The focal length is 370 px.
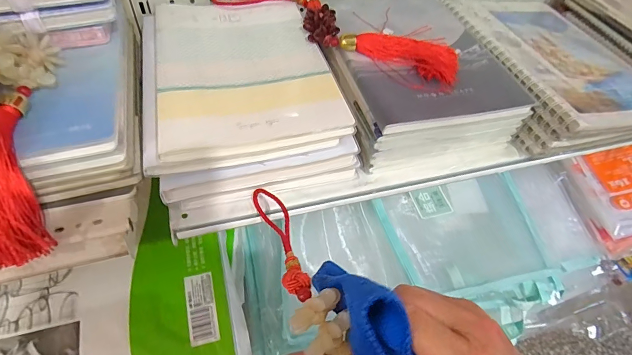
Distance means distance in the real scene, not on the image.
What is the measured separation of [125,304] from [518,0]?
2.461ft

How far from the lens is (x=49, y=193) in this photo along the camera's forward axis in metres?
0.312

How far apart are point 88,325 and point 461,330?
41.3 centimetres

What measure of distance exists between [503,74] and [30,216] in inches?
18.97

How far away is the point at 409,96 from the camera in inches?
15.19

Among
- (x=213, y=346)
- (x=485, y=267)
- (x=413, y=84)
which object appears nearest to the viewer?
(x=413, y=84)

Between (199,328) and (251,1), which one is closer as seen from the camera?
(199,328)

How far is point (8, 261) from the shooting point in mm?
274

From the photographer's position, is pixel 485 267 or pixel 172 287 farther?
pixel 485 267

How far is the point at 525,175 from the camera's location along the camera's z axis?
625mm

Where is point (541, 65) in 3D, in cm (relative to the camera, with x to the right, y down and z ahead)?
(28.2, -14.1, 45.9)

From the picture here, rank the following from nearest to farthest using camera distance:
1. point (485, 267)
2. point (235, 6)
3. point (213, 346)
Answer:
1. point (213, 346)
2. point (235, 6)
3. point (485, 267)

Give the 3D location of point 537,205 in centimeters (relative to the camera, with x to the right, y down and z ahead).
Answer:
(36.0, 4.5, 60.1)

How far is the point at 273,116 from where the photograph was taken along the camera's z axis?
1.116ft

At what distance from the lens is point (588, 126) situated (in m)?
0.392

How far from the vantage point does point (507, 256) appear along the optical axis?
56.2 cm

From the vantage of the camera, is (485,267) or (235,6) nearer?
(235,6)

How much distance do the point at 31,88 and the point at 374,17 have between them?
386 mm

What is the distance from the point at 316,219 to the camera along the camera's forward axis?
1.836ft

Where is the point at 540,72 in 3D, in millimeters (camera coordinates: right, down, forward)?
(272, -128, 446)

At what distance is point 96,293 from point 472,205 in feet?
1.826

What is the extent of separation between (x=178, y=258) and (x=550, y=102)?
48.5 cm

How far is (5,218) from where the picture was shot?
0.265 m
